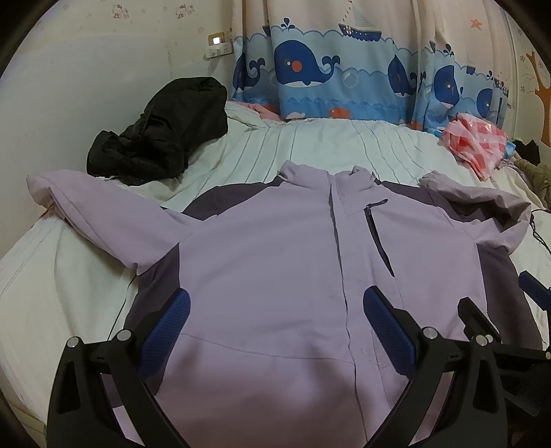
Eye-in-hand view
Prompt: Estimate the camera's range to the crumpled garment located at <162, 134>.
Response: The distance from the camera to the crumpled garment located at <162, 134> is 41.8 cm.

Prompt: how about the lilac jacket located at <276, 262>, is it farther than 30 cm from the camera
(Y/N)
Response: N.

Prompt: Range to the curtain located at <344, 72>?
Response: From the lens, the curtain located at <344, 72> is about 69.6 cm away.

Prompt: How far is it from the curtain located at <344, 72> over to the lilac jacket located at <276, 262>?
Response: The Euclidean distance from the curtain located at <344, 72> to the lilac jacket located at <276, 262> measures 89.7 cm.

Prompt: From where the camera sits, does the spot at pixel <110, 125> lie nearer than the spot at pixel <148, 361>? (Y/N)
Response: N.

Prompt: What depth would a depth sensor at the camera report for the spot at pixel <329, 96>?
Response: Seen from the camera, the spot at pixel <329, 96> lies at a depth of 77.1 cm.

